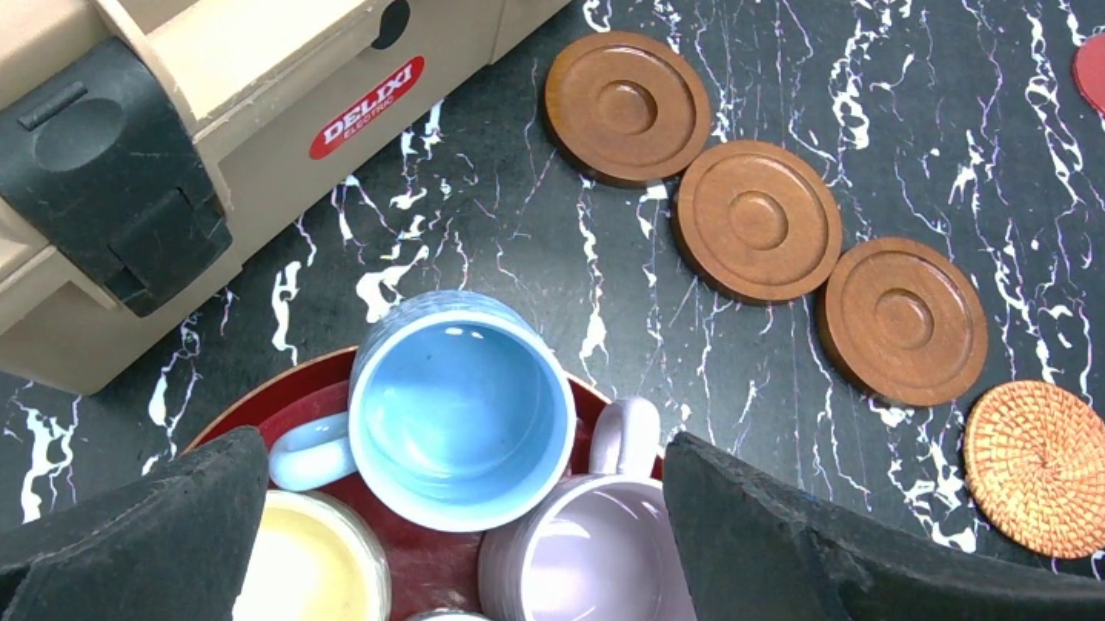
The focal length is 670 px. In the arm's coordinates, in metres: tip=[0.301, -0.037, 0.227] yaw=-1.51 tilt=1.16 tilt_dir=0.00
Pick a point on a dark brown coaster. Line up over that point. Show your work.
Dark brown coaster: pixel (627, 109)
Where the gripper would land: (422, 492)
Offset right in the picture ≈ 0.130 m
Offset up in the picture ≈ 0.249 m
Picture right, in the arm's axes = (cos(yaw), sin(yaw)) = (cos(-1.51), sin(-1.51)) = (0.061, -0.998)
Picture up, in the arm's axes = (-sin(yaw), cos(yaw)) = (0.998, 0.061)
Move = offset right * picture right + offset up * picture up = 0.130 * (0.061, -0.998) + 0.249 * (0.998, 0.061) = (0.256, -0.115) m
Goal = tip + move = (0.301, -0.037) + (0.256, -0.115) = (0.557, -0.152) m
Distance to move = sqrt(0.256^2 + (-0.115)^2) = 0.281 m
Lined up already (within 0.02 m)? 0.281 >= 0.02, so no
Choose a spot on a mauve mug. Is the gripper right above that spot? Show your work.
Mauve mug: pixel (578, 571)
Where the gripper would land: (422, 492)
Offset right in the picture ≈ 0.083 m
Offset up in the picture ≈ -0.033 m
Picture right, in the arm's axes = (cos(yaw), sin(yaw)) = (cos(-1.51), sin(-1.51)) = (0.061, -0.998)
Picture up, in the arm's axes = (-sin(yaw), cos(yaw)) = (0.998, 0.061)
Move = offset right * picture right + offset up * picture up = 0.083 * (0.061, -0.998) + (-0.033) * (0.998, 0.061) = (-0.028, -0.085) m
Goal = tip + move = (0.301, -0.037) + (-0.028, -0.085) = (0.273, -0.122) m
Distance to move = sqrt((-0.028)^2 + (-0.085)^2) = 0.089 m
Lined up (within 0.02 m)? 0.089 >= 0.02, so no
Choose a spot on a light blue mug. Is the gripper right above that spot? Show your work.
Light blue mug: pixel (455, 426)
Where the gripper would land: (422, 492)
Offset right in the picture ≈ 0.018 m
Offset up in the picture ≈ 0.036 m
Picture right, in the arm's axes = (cos(yaw), sin(yaw)) = (cos(-1.51), sin(-1.51)) = (0.061, -0.998)
Picture up, in the arm's axes = (-sin(yaw), cos(yaw)) = (0.998, 0.061)
Move = offset right * picture right + offset up * picture up = 0.018 * (0.061, -0.998) + 0.036 * (0.998, 0.061) = (0.037, -0.016) m
Goal = tip + move = (0.301, -0.037) + (0.037, -0.016) = (0.338, -0.053) m
Distance to move = sqrt(0.037^2 + (-0.016)^2) = 0.040 m
Lined up (within 0.02 m)? 0.040 >= 0.02, so no
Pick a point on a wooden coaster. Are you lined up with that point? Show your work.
Wooden coaster: pixel (755, 222)
Where the gripper would land: (422, 492)
Offset right in the picture ≈ 0.209 m
Offset up in the picture ≈ 0.175 m
Picture right, in the arm's axes = (cos(yaw), sin(yaw)) = (cos(-1.51), sin(-1.51)) = (0.061, -0.998)
Picture up, in the arm's axes = (-sin(yaw), cos(yaw)) = (0.998, 0.061)
Move = offset right * picture right + offset up * picture up = 0.209 * (0.061, -0.998) + 0.175 * (0.998, 0.061) = (0.187, -0.198) m
Goal = tip + move = (0.301, -0.037) + (0.187, -0.198) = (0.488, -0.235) m
Distance to move = sqrt(0.187^2 + (-0.198)^2) = 0.272 m
Lined up (within 0.02 m)? 0.272 >= 0.02, so no
